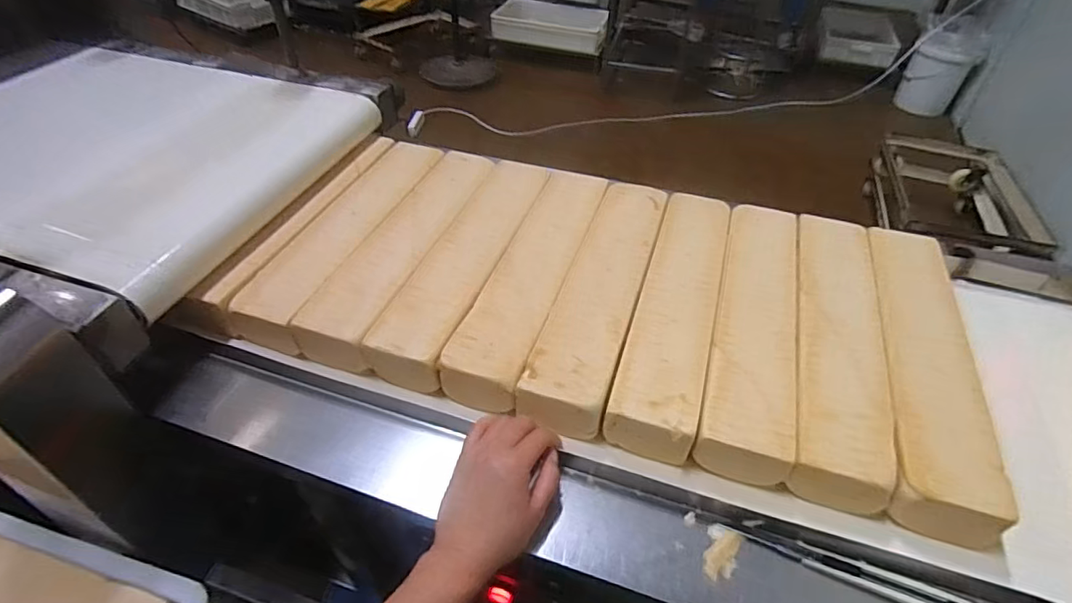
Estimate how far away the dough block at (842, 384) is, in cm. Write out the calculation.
Endpoints: (853, 224), (840, 510)
Real size ≈ 29.2 cm
Size in pixels = sqrt((853 - 840)^2 + (510 - 224)^2) = 286 px
Focal length ≈ 560 px
Depth = focal length * real size / size in pixels = 560 * 29.2 / 286 = 57.2 cm
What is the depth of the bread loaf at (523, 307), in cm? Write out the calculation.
Endpoints: (565, 171), (467, 407)
Real size ≈ 28.9 cm
Size in pixels = sqrt((565 - 467)^2 + (407 - 171)^2) = 256 px
Depth = focal length * real size / size in pixels = 560 * 28.9 / 256 = 63.2 cm
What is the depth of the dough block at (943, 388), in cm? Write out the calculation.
Endpoints: (930, 237), (953, 544)
Real size ≈ 30.6 cm
Size in pixels = sqrt((953 - 930)^2 + (544 - 237)^2) = 308 px
Depth = focal length * real size / size in pixels = 560 * 30.6 / 308 = 55.6 cm
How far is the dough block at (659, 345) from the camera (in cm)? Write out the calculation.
Endpoints: (707, 197), (641, 456)
Real size ≈ 28.7 cm
Size in pixels = sqrt((707 - 641)^2 + (456 - 197)^2) = 267 px
Depth = focal length * real size / size in pixels = 560 * 28.7 / 267 = 60.2 cm
